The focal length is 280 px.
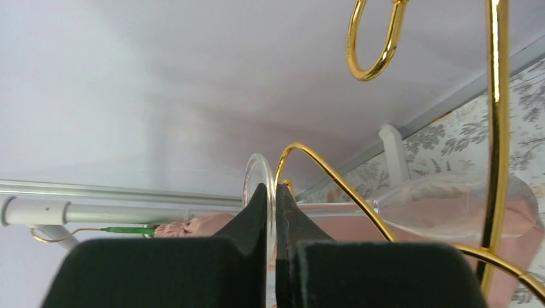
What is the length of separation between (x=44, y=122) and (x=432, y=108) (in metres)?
0.665

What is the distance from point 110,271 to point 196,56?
0.362 m

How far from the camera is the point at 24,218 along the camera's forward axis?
28.6 centimetres

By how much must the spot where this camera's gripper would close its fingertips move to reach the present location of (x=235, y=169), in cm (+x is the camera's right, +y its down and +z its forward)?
(-9.7, 1.1, 53.6)

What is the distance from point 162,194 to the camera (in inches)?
32.48

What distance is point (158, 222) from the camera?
0.329m

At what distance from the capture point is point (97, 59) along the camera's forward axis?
1.156 feet

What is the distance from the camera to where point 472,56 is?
37.1 centimetres

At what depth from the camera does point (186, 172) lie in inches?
27.42

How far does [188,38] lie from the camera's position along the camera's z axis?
32.8 cm

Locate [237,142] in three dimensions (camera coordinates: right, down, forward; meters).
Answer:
(-0.076, -0.029, 0.566)

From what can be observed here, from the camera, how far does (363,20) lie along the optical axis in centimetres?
31.4

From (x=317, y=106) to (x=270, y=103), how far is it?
0.258ft

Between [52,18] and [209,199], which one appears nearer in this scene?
[52,18]

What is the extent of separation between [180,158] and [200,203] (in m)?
0.281

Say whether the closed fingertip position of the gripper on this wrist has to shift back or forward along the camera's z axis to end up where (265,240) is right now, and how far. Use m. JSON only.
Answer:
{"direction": "back", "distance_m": 0.072}

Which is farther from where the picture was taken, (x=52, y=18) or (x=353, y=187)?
(x=353, y=187)

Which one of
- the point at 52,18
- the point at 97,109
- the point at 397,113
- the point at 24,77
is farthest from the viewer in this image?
the point at 397,113

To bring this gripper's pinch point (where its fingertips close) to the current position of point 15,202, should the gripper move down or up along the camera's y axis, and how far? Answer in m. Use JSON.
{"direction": "down", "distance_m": 0.029}

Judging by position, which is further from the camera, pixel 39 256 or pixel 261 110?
pixel 39 256

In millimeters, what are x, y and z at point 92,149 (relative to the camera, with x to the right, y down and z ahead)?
(-378, -15, 569)

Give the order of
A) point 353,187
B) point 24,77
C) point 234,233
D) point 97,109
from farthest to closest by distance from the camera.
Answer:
1. point 353,187
2. point 97,109
3. point 24,77
4. point 234,233

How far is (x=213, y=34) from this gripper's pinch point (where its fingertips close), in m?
0.249

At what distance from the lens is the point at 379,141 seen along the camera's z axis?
58.2 cm

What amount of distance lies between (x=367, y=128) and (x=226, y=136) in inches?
10.79

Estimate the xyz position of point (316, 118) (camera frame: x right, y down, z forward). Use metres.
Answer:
(0.074, -0.069, 0.495)

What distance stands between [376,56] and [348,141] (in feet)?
0.784
